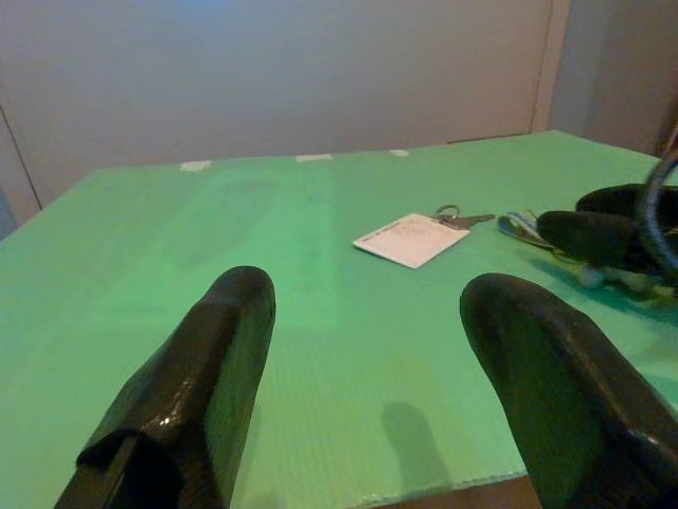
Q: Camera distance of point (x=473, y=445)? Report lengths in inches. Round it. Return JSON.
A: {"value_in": 6}
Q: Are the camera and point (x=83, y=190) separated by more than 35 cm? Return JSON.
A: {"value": true}
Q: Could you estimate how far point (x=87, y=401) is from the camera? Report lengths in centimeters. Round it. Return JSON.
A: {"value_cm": 17}
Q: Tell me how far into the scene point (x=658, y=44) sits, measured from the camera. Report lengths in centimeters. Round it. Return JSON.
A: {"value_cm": 84}
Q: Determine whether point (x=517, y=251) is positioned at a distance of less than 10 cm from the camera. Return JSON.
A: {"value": false}
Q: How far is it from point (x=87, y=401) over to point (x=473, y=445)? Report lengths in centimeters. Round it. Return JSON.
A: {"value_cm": 15}
